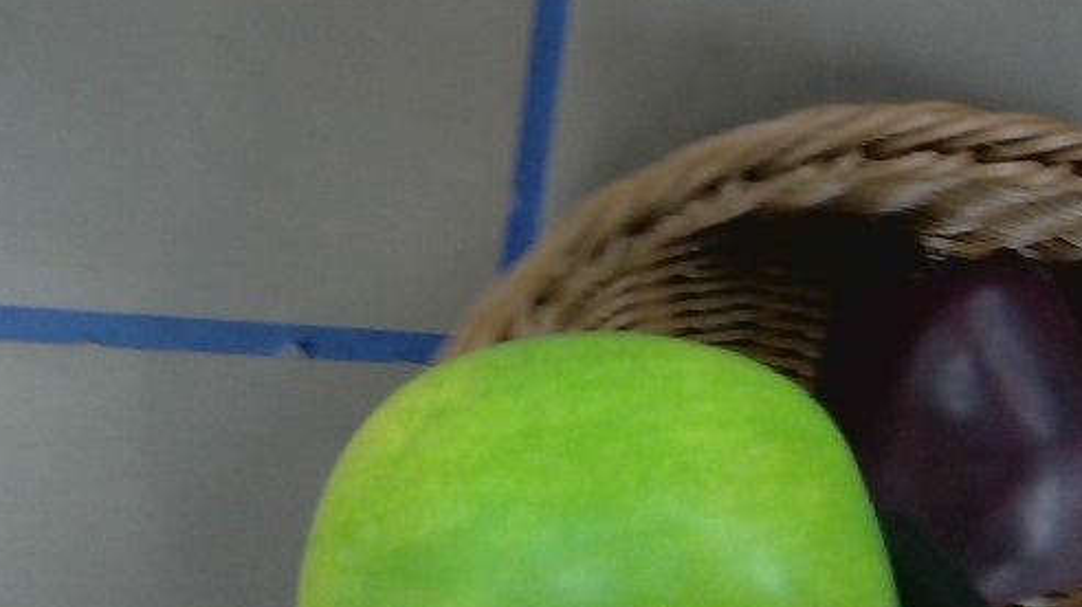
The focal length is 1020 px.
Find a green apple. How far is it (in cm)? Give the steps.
Location: (583, 522)
Endpoints: (315, 522), (876, 522)
Span in the image = 876 - 315 = 561 px
True span ≈ 7.9 cm
Distance from the camera = focal length · true span / span in the image = 1020 · 7.9 / 561 = 14.4 cm
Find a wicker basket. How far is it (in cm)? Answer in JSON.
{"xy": [1072, 203], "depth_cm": 25.9}
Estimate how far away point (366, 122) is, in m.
0.283
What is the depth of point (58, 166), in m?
0.273
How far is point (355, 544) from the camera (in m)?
0.140
